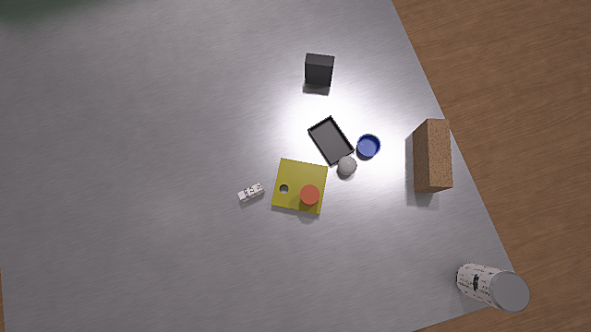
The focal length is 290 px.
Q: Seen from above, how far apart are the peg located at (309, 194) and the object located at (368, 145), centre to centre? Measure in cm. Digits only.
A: 18
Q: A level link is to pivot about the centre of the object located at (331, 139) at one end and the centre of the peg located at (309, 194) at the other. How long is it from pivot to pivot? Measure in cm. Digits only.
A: 14
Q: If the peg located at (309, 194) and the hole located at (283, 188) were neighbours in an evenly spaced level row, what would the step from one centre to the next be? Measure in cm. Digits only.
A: 6
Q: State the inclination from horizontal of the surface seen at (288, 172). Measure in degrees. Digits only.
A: 0
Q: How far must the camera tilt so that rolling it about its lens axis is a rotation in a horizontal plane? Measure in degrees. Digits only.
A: 13
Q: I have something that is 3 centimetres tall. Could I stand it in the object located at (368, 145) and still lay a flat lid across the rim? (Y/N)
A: N
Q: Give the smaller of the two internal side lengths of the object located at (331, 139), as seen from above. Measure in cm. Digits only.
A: 6
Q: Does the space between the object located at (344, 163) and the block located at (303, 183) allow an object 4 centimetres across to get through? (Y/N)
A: N
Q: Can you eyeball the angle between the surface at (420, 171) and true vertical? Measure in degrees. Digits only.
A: 0
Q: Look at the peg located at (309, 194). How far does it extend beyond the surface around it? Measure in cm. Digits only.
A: 5
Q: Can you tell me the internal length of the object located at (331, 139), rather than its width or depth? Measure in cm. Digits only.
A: 9
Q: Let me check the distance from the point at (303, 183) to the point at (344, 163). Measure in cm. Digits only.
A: 10
